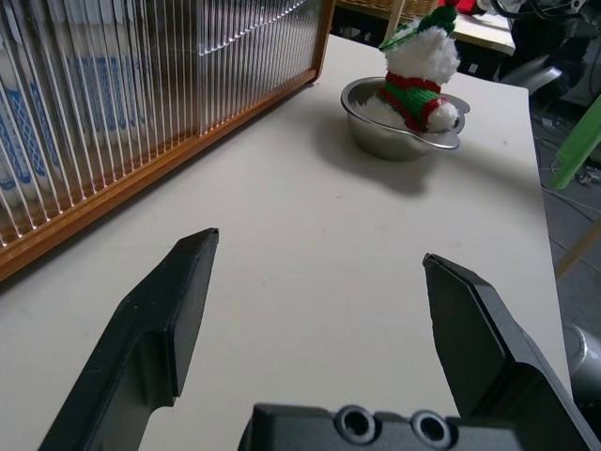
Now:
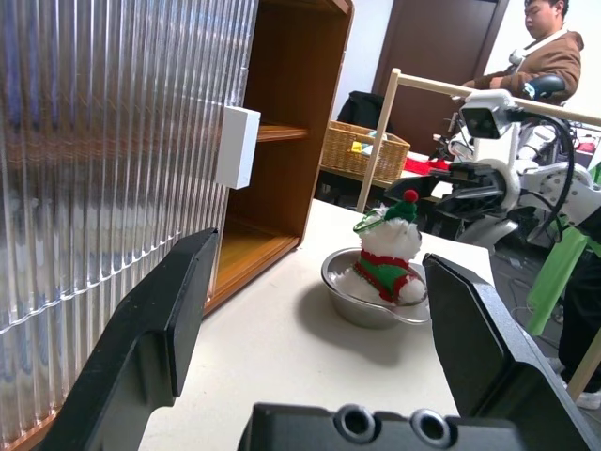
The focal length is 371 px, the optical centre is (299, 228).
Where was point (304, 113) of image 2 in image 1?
out of view
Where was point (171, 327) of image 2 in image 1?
on the gripper
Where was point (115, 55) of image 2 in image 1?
out of view
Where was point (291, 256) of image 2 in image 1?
[307, 92]
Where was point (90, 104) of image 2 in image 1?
out of view
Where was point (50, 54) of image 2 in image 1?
out of view
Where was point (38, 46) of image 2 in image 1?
out of view
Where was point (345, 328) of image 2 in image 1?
[365, 159]
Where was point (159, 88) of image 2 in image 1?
out of view
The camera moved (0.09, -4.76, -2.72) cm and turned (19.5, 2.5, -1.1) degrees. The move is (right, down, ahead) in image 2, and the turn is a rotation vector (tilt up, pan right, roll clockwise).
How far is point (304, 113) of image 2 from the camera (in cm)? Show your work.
Same point in image 1: out of view, so can't triangulate
Depth by eye ≈ 47.0 cm
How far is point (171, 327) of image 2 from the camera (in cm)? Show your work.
Same point in image 1: it moves with the camera, so can't triangulate
Depth by eye ≈ 6.9 cm
